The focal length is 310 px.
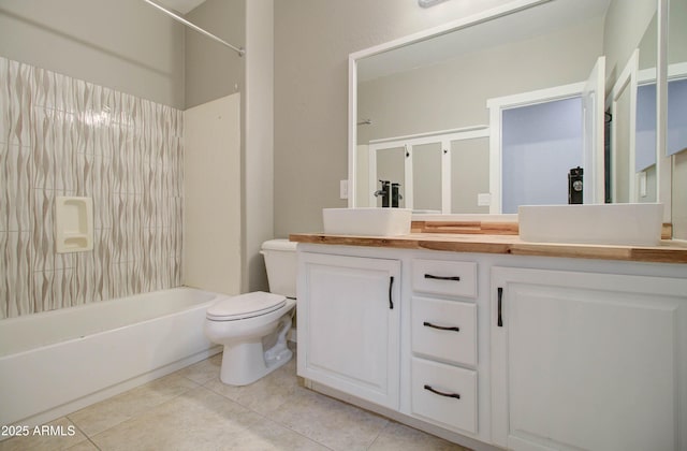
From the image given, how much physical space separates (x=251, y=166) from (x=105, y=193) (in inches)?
39.9

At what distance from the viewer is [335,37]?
202 cm

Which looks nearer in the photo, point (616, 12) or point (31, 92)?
point (616, 12)

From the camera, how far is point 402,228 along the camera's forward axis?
1431 mm

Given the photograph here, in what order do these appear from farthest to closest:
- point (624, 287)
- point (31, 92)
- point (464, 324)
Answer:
point (31, 92), point (464, 324), point (624, 287)

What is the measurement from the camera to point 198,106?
250cm

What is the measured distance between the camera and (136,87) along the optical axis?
2301mm

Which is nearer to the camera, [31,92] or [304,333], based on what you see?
[304,333]

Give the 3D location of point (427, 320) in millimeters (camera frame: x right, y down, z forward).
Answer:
(320, 361, 1165)

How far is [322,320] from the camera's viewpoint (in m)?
1.44

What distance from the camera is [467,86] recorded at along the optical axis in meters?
1.57

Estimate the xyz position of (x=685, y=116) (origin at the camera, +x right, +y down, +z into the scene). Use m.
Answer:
(1.17, -0.37, 1.04)

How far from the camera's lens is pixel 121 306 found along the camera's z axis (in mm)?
2143

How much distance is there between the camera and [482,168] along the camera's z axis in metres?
1.52

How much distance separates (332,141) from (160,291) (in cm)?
177

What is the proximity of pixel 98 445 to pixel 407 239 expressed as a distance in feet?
4.84

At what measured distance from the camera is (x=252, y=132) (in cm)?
221

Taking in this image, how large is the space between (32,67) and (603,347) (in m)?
3.03

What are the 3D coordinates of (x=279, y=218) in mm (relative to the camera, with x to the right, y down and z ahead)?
(-487, -53, 2334)

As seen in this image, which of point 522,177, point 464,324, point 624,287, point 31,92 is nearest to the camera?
point 624,287

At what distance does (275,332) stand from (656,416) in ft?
5.72

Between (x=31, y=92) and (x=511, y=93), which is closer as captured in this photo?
(x=511, y=93)

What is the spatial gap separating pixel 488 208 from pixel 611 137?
54 cm
